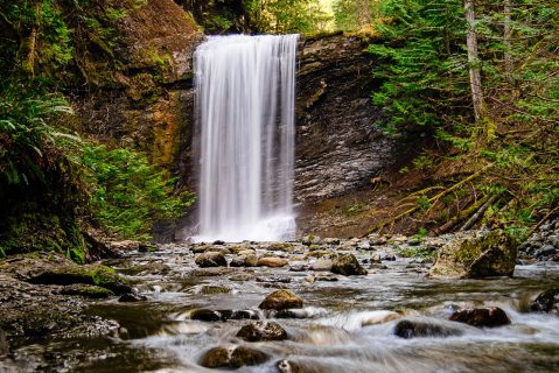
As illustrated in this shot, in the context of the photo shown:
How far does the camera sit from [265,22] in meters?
25.1

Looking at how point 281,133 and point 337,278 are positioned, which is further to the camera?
point 281,133

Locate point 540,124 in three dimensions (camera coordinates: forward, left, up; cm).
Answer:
(463, -272, 65)

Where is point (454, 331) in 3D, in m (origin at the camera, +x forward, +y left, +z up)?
(3.92, -1.50, -1.24)

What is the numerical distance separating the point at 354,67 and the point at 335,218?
225 inches

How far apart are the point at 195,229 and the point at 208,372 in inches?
558

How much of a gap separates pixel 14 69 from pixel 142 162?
6525 millimetres

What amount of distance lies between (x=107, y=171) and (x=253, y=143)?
814 centimetres

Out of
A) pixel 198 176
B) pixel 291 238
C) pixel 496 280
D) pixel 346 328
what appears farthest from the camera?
pixel 198 176

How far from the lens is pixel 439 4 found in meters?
10.6

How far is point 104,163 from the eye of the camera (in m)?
10.0

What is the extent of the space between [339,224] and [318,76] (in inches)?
233

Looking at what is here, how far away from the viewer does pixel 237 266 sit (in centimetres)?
868

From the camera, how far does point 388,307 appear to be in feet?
15.5

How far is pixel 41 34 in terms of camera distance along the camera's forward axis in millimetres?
7841

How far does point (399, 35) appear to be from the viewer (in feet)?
42.7

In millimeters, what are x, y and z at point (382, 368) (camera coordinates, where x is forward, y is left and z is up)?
(3340, -743, -1309)

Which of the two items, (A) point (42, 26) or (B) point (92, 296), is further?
(A) point (42, 26)

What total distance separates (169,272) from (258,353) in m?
4.63

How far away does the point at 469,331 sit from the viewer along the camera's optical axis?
12.8 ft

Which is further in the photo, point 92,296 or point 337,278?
point 337,278

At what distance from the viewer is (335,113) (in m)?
16.7

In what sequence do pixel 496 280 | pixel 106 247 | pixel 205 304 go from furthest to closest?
pixel 106 247, pixel 496 280, pixel 205 304
